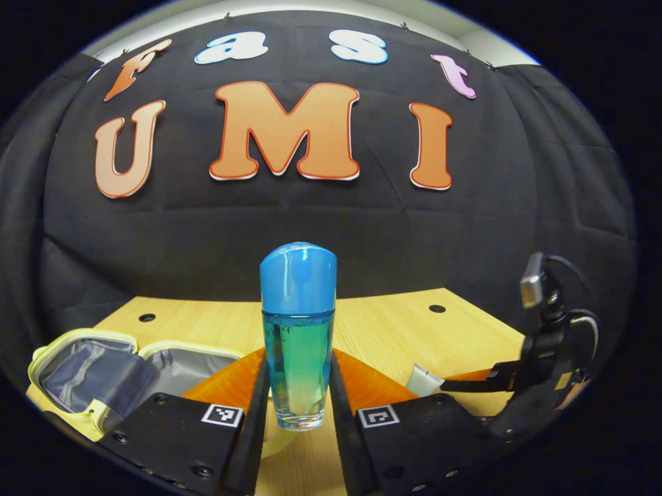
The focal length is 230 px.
**The surface at <211, 194> or the bottle located at <299, 332>, which one's closer?**
bottle located at <299, 332>

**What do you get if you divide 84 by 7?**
12

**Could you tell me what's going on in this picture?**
A gripper with orange fingers holds a small bottle of blue-green liquid above a wooden table, with large cut-out letters on a dark cloth behind it.

**Tell me the distance from the viewpoint to the surface at <181, 263>. (Unit: m) Number only.**
0.568

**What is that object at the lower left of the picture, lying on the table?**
An open case with yellow edging

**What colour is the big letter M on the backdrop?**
Orange

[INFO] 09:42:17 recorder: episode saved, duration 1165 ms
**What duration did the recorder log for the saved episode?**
The logged duration was 1165 ms.

